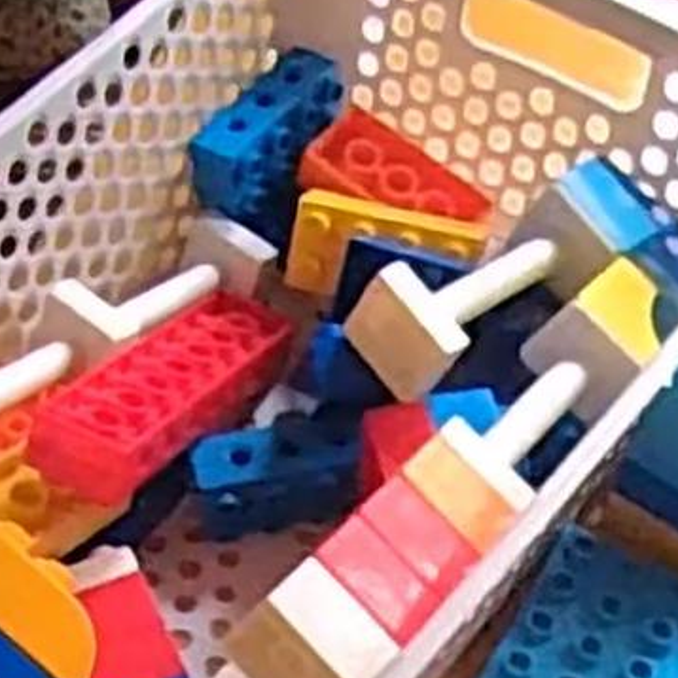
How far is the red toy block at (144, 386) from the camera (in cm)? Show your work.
Edges: (50, 489), (282, 314)
Real size ≈ 9.4 cm
Apparent size = √((282 - 50)² + (489 - 314)²) = 291 px
Focal length ≈ 1520 px
Distance = focal length · real size / apparent size = 1520 · 9.4 / 291 = 49.1 cm
